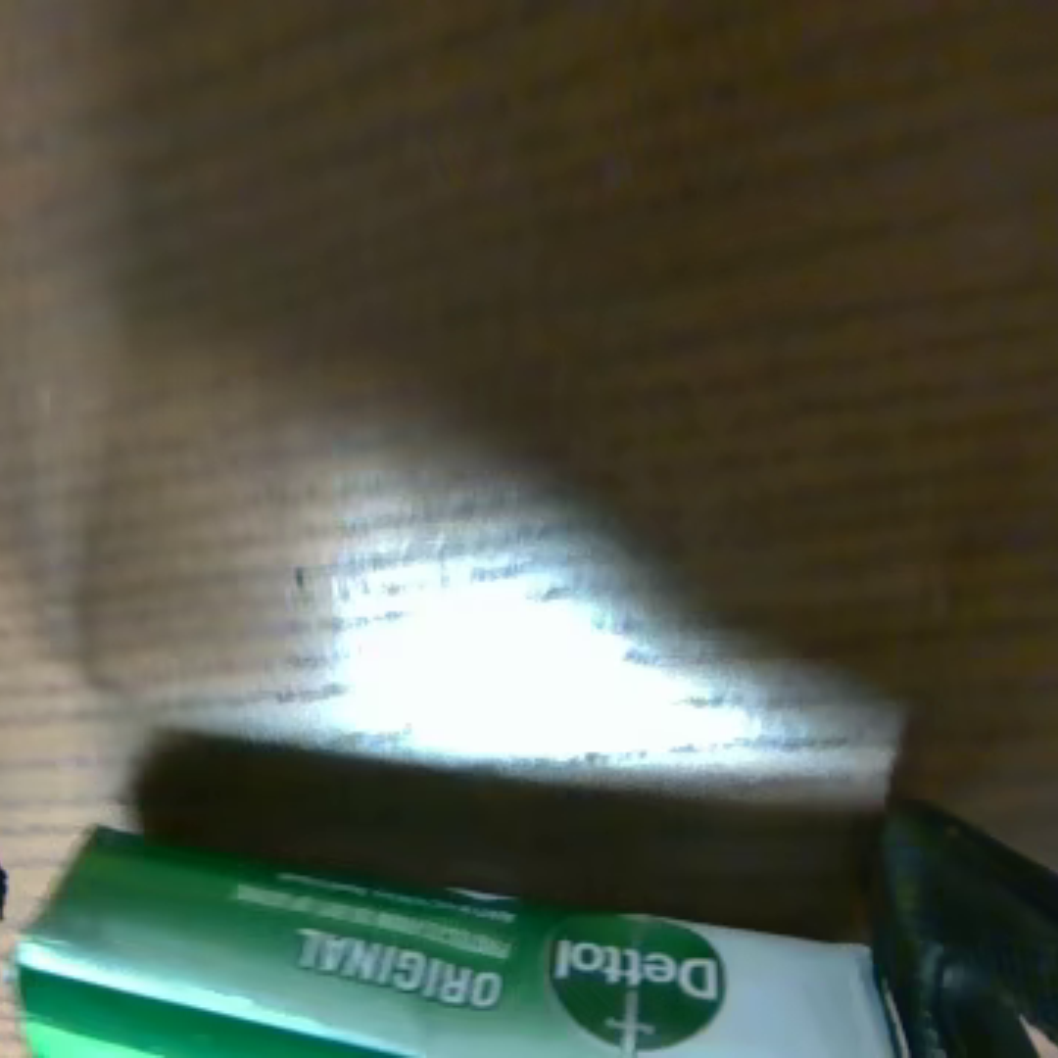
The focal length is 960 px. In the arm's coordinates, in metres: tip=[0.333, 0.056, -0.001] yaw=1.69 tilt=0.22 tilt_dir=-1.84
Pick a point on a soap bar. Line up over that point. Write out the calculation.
Soap bar: at (201, 953)
Spot straight below the gripper: (440, 797)
Offset right in the picture ~ -0.021 m
Offset up in the picture ~ -0.010 m
Picture right, in the arm's axes = (cos(yaw), sin(yaw)) = (cos(1.69), sin(1.69)) = (-0.119, 0.993)
Picture up, in the arm's axes = (-sin(yaw), cos(yaw)) = (-0.993, -0.119)
Move = offset right * picture right + offset up * picture up = -0.021 * (-0.119, 0.993) + (-0.010) * (-0.993, -0.119) = (0.012, -0.020) m
Goal = tip + move = (0.333, 0.056) + (0.012, -0.020) = (0.345, 0.036) m
Length of the move = sqrt(0.012**2 + (-0.020)**2) = 0.023 m
Lined up already (within 0.02 m)? 0.023 >= 0.02, so no
